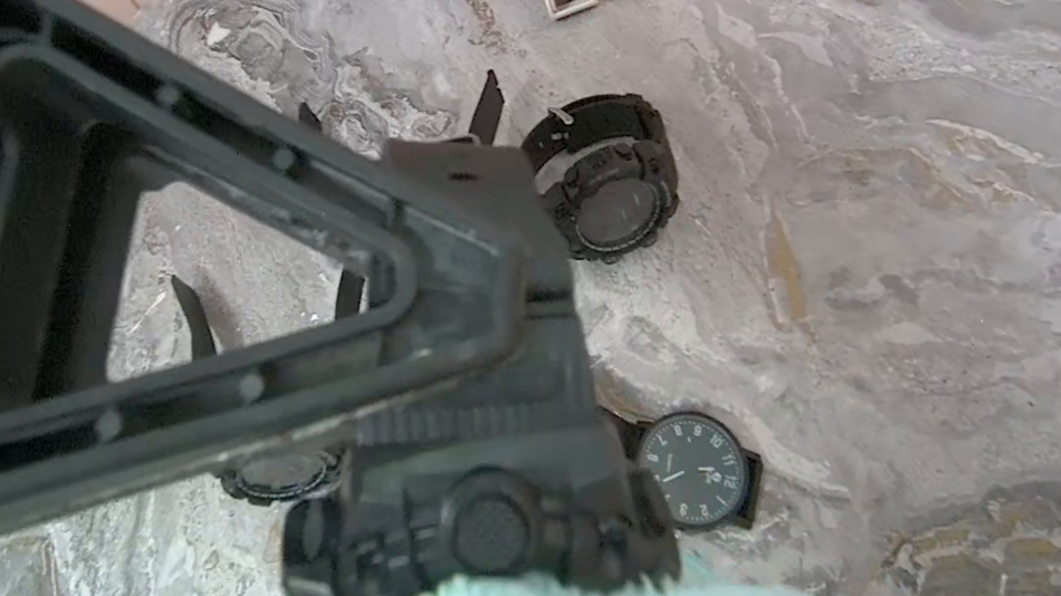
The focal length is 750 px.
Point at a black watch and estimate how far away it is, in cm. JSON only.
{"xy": [614, 192], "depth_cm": 32.1}
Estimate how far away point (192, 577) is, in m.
0.345
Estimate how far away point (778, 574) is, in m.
0.264
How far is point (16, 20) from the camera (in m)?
0.093
